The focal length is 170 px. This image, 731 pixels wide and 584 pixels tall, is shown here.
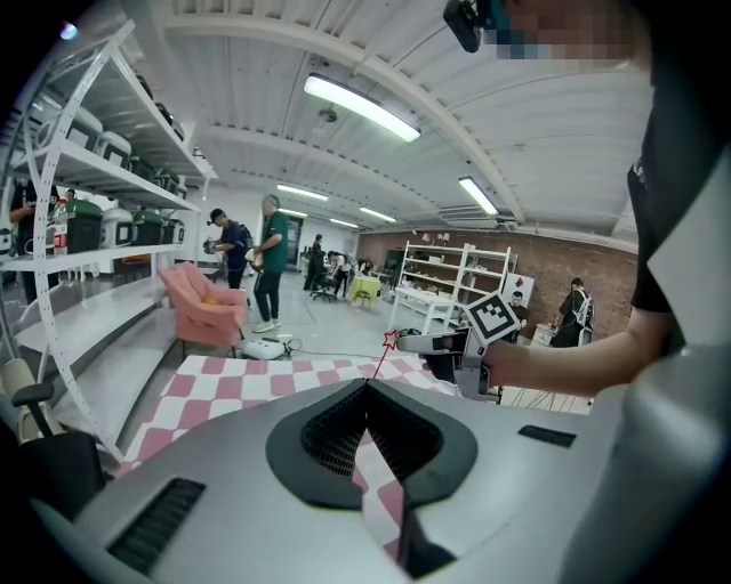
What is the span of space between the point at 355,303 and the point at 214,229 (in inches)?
184.81

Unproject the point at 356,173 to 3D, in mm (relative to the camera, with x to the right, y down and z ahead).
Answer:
(-149, -2284, 2902)

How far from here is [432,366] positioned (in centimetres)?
29.3

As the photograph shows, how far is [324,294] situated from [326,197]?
2.372 m

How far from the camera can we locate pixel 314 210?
17.536ft

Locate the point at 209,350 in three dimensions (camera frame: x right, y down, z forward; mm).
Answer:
(-1601, 595, 1375)

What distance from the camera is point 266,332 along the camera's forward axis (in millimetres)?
2076

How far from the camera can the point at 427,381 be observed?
545 millimetres

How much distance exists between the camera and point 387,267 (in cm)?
536.1

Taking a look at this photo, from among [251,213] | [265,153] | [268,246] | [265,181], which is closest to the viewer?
[268,246]

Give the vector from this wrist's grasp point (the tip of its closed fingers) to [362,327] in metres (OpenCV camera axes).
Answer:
(-0.044, 0.539, 2.787)

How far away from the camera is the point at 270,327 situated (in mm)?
2129

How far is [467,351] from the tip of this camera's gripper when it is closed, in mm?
181

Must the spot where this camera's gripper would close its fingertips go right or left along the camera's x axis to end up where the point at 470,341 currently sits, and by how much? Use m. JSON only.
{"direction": "right", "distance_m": 0.144}

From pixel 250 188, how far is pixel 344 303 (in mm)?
4555

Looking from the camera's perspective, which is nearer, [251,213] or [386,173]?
[386,173]

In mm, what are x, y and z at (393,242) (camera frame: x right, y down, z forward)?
(908, -1617, 5288)

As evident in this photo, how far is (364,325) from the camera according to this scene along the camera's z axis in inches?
119.59

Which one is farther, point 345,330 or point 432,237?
point 432,237

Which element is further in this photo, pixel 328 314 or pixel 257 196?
pixel 257 196

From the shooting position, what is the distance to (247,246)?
230.8 cm

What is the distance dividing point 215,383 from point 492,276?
4330mm

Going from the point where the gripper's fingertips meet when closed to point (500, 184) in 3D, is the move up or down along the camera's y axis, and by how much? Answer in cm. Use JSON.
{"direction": "up", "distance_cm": 172.4}

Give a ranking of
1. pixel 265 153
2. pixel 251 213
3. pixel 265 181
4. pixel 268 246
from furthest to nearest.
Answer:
pixel 251 213 → pixel 265 181 → pixel 265 153 → pixel 268 246

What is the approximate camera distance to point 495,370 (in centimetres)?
20.8

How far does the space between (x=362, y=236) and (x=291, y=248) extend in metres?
2.512

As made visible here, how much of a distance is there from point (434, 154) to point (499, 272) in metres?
2.743
